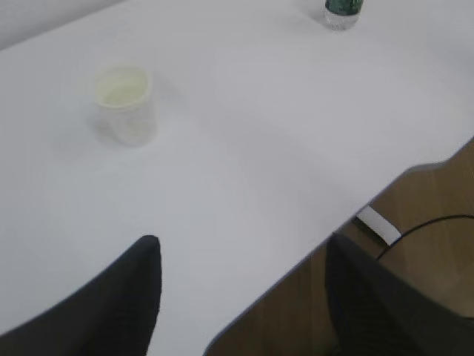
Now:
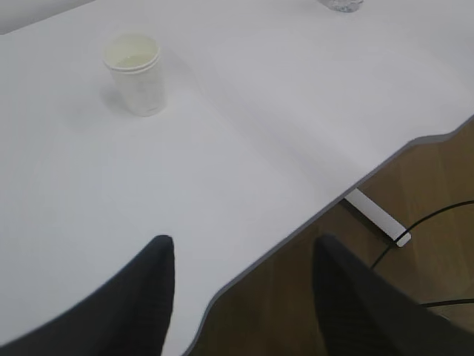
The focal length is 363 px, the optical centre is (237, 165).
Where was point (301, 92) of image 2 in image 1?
[295, 117]
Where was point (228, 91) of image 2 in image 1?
[221, 117]
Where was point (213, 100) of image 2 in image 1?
[206, 127]
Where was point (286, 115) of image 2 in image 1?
[281, 143]
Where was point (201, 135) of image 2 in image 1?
[195, 166]
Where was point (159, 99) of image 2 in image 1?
[150, 129]
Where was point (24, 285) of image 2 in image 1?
hidden
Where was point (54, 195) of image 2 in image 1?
[44, 236]
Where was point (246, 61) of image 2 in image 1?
[240, 84]
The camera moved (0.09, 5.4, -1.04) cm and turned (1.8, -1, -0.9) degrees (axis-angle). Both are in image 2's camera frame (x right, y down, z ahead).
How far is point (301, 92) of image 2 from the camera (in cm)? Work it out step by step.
Match in image 1: (295, 117)
Lens distortion: small
Without the rotation = (295, 117) rotated by (-1.8, 1, 0.9) degrees = (302, 129)
Parallax in y = 129 - 92 = 37 px
Pixels from centre = 129 - 165 = -36 px
Depth = (focal length × move down - pixels from centre × move ahead) / parallax = (363 × 5.4 - (-36) × (-1.04)) / 37 = (1960.2 - 37.44) / 37 = 1922.76 / 37 = 52.0 cm
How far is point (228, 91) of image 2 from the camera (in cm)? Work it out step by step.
Match in image 1: (221, 117)
Lens distortion: small
Without the rotation = (221, 117) rotated by (-1.8, 1, 0.9) degrees = (228, 128)
Parallax in y = 128 - 91 = 37 px
Pixels from centre = 128 - 165 = -37 px
Depth = (focal length × move down - pixels from centre × move ahead) / parallax = (363 × 5.4 - (-37) × (-1.04)) / 37 = (1960.2 - 38.48) / 37 = 1921.72 / 37 = 51.9 cm
